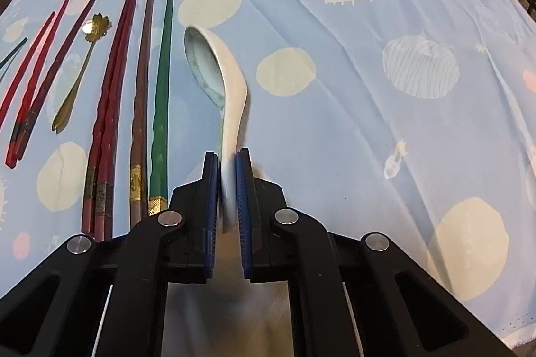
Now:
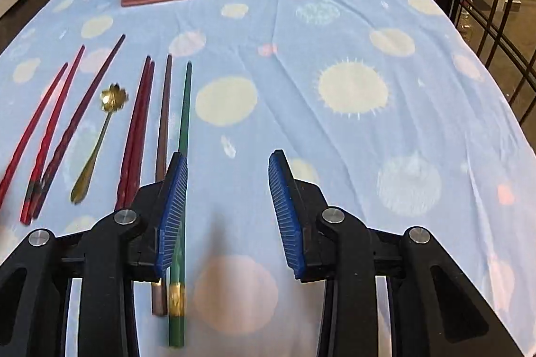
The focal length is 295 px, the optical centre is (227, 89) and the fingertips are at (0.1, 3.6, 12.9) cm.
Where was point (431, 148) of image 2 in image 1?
[439, 30]
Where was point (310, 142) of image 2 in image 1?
[301, 30]
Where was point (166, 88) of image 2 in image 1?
[148, 8]
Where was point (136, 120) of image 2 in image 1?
[118, 41]
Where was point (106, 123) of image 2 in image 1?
[90, 52]
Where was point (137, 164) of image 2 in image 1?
[119, 80]
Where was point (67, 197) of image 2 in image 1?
[48, 128]
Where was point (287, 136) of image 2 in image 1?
[275, 27]
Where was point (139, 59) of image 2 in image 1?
out of view
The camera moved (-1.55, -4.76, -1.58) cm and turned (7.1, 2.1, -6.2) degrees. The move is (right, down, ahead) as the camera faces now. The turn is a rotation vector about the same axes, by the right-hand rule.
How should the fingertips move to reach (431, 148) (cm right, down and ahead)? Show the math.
Same point in image 1: (439, 30)
Lens distortion: too large to triangulate
Estimated depth ≈ 17.5 cm
Right of the camera ≈ 15.0 cm
Down from the camera ≈ 4.4 cm
Offset = (right, down, depth) − fingertips = (15.0, 4.4, 17.5) − (0.1, 3.6, 12.9) = (14.9, 0.8, 4.6) cm
Between the fingers? no
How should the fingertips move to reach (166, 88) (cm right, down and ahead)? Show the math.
Same point in image 1: (148, 8)
Lens distortion: too large to triangulate
Estimated depth ≈ 26.2 cm
Right of the camera = (x − centre x) × depth / focal length = (166 − 227) × 26.2 / 295 = -5.4 cm
Down from the camera = (y − centre y) × depth / focal length = (88 − 89) × 26.2 / 295 = -0.1 cm
Offset = (right, down, depth) − fingertips = (-5.4, -0.1, 26.2) − (0.1, 3.6, 12.9) = (-5.5, -3.7, 13.3) cm
Between the fingers? no
